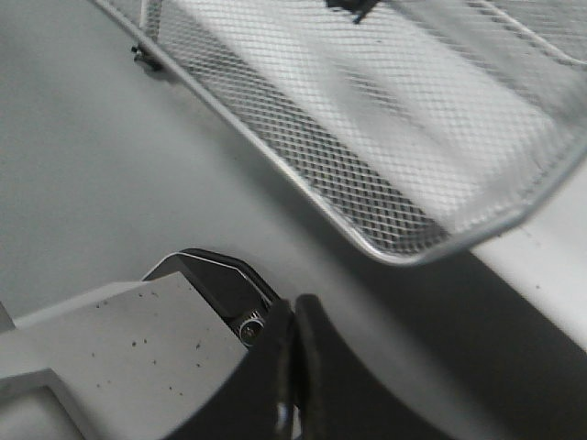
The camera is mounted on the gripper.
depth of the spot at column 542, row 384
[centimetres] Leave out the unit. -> 86.0
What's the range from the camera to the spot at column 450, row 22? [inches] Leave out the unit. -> 11.4
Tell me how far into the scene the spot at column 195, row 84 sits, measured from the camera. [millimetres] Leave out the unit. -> 246
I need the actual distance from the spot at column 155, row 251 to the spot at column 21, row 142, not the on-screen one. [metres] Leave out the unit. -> 0.522
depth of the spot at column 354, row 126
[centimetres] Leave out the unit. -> 28.8
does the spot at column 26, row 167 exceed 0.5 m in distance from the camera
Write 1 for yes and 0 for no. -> 1
